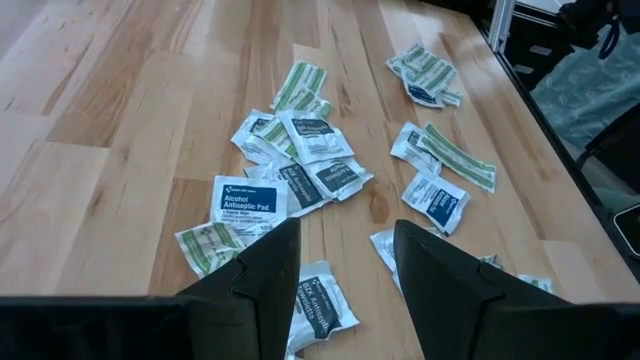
If the camera pans steadily, which direction, left or right, keeps the pale green-striped strip packet at pixel 210,243 in view the longest? -> Left.
If the camera rolled a full turn around its lens axis, which side of the image would the pale green-striped strip packet at pixel 210,243 be on, left or right? -> Left.
